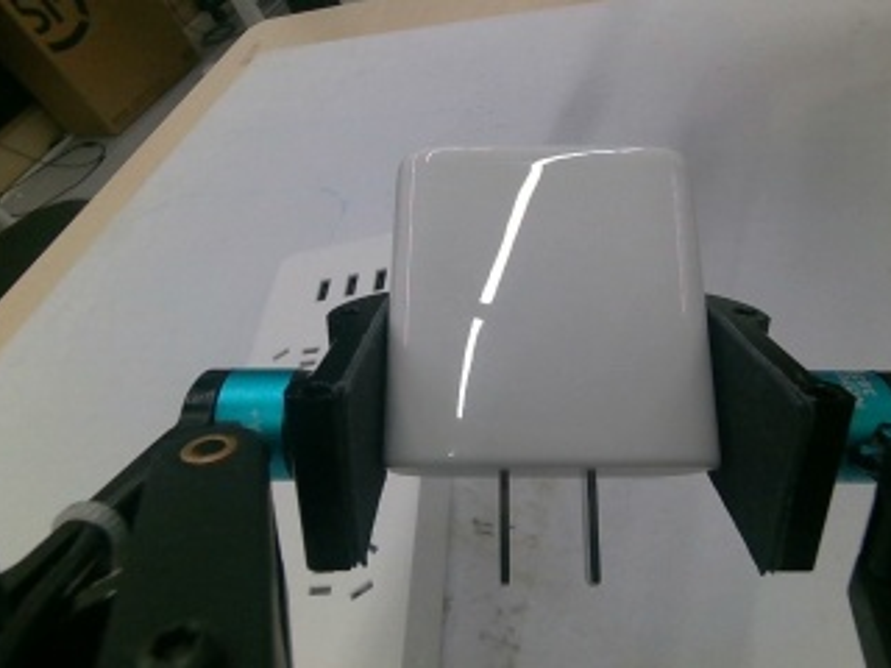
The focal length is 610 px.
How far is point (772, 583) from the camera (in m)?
0.181
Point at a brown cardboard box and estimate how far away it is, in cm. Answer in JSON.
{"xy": [98, 54], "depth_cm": 220.8}
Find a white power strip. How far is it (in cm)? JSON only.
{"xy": [366, 610], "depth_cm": 18.1}
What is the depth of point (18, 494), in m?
0.294
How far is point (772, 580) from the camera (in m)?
0.182
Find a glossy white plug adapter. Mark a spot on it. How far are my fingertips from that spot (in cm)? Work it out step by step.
Where the fingertips would meet: pixel (541, 344), depth ~ 11.2 cm
Glossy white plug adapter: pixel (549, 377), depth ~ 9.2 cm
Ahead = object depth - fingertip depth = 9.2 - 11.2 = -2.0 cm
Right of the fingertips ~ 0.0 cm
Down from the fingertips ~ 0.5 cm
Straight-line distance = sqrt(ahead**2 + right**2 + down**2) = sqrt((-2.0)**2 + 0.0**2 + 0.5**2) = 2.1 cm
